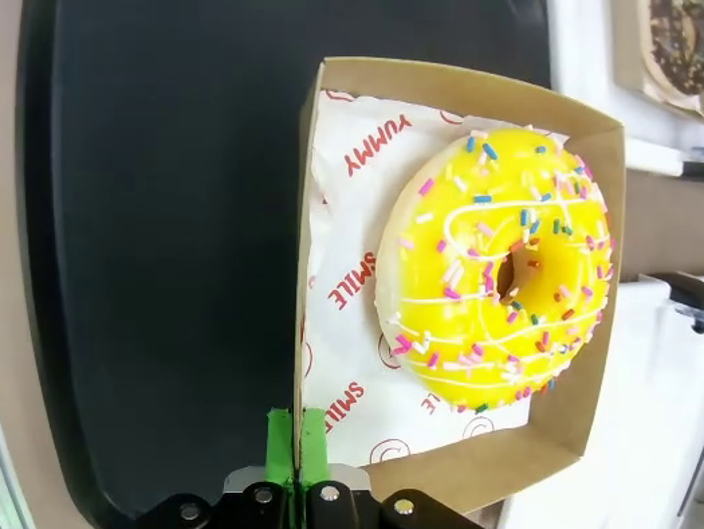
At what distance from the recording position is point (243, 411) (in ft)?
0.772

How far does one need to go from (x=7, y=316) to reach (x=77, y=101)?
0.105 m

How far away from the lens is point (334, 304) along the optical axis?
0.481 feet

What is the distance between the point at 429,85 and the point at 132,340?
0.565ft

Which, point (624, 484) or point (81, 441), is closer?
point (81, 441)

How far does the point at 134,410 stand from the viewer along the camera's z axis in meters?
0.216

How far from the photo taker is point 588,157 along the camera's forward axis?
0.164 m

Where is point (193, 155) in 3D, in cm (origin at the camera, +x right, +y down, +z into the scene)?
(-7.0, -5.0, 20.6)

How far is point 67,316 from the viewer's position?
197mm

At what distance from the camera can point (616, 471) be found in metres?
0.349

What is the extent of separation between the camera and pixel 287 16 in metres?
0.208

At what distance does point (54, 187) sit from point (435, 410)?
0.611 feet

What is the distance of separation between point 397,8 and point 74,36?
0.157 metres

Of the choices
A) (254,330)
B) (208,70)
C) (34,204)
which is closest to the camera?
(34,204)

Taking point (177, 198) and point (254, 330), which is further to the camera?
point (254, 330)

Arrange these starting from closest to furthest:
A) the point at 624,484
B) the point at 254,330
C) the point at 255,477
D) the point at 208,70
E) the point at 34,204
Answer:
the point at 255,477, the point at 34,204, the point at 208,70, the point at 254,330, the point at 624,484

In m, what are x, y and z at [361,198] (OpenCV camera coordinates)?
(0.003, -0.020, 0.143)

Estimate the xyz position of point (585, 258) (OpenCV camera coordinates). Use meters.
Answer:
(0.071, -0.002, 0.136)

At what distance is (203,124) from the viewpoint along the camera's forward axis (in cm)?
20.5

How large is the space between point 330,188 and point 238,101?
0.098 meters

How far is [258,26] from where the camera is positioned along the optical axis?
0.669 ft

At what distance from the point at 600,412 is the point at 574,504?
0.086m

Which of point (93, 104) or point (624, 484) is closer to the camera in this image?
point (93, 104)
